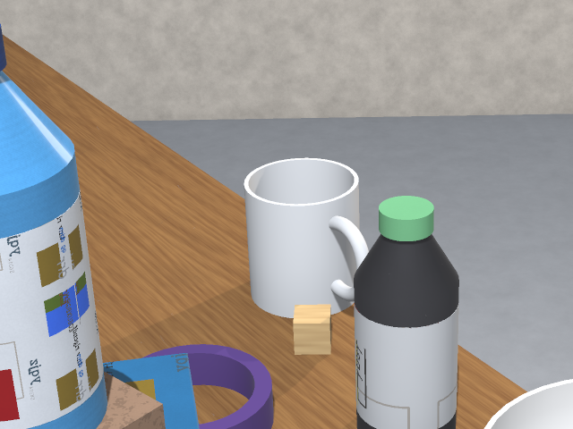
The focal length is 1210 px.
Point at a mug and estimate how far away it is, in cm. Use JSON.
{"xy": [303, 234], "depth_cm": 80.9}
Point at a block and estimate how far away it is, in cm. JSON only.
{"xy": [312, 330], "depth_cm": 78.8}
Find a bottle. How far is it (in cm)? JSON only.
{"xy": [406, 323], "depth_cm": 65.8}
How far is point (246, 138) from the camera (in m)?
3.582
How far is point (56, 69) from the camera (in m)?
3.686
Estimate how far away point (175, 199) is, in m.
1.020
